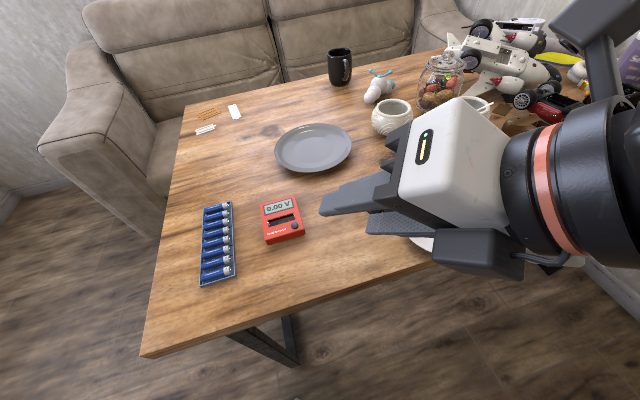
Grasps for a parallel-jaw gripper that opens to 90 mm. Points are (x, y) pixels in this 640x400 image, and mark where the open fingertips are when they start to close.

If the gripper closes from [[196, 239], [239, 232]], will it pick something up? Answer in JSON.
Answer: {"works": true}

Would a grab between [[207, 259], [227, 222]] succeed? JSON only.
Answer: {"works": false, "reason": "too_narrow"}

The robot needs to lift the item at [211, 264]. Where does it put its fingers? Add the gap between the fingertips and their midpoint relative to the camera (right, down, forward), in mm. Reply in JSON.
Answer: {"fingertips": [[196, 245], [239, 232]], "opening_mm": 85, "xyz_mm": [-200, 77, 466]}

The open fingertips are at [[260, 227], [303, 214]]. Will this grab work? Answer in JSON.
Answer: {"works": true}

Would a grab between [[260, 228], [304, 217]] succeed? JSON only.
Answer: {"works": true}

